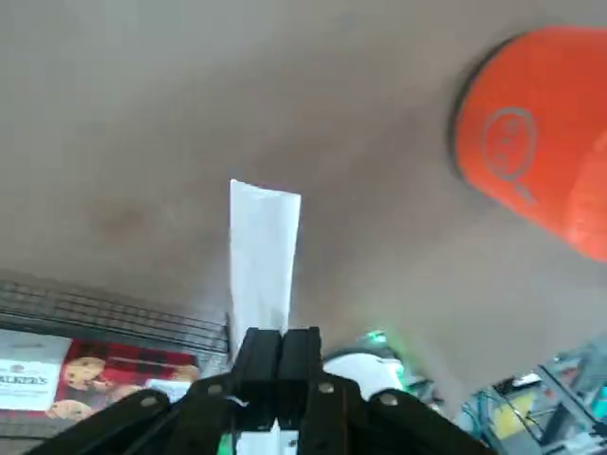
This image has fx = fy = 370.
farthest of the point at [316, 219] and the point at [477, 97]: the point at [316, 219]
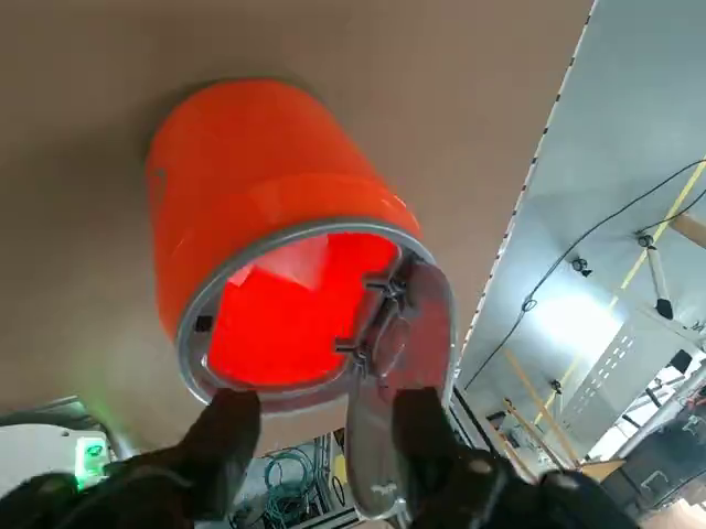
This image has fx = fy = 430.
farthest of the point at [478, 392] and the point at [130, 163]: the point at [478, 392]
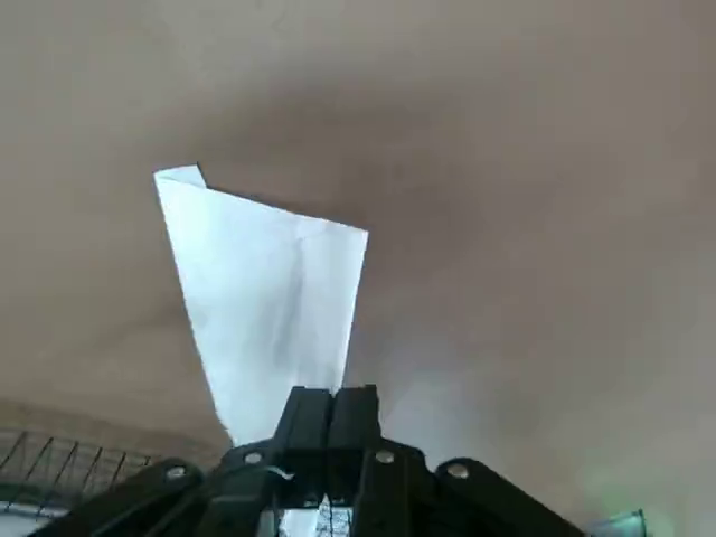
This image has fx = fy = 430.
farthest of the point at [686, 386] and the point at [602, 515]: the point at [602, 515]
